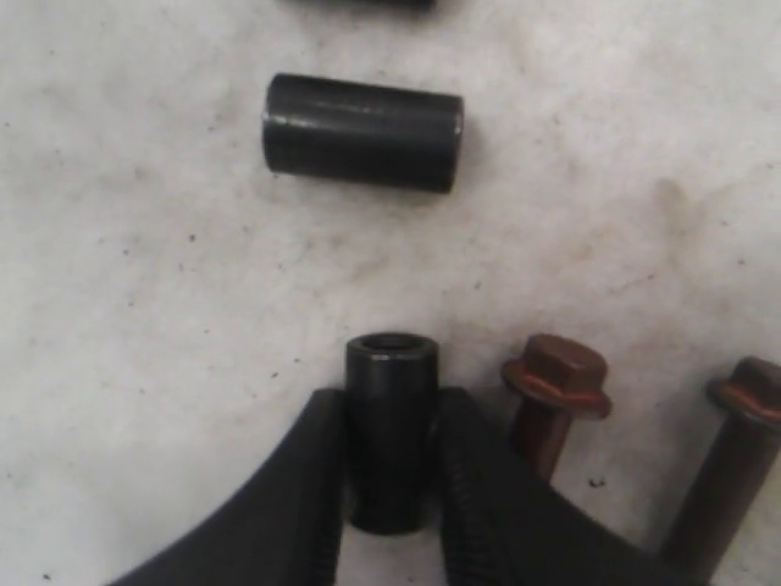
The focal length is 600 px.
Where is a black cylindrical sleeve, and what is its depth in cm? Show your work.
Position in the image: (391, 380)
Edge pixels: (383, 534), (394, 333)
Size in pixels = sqrt((394 - 383)^2 + (534 - 333)^2) = 201 px
Real size ≈ 3.6 cm
Distance from the camera = focal length * real size / size in pixels = 600 * 3.6 / 201 = 10.7 cm
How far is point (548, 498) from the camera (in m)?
0.079
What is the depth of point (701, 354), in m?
0.118
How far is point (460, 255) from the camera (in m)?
0.118
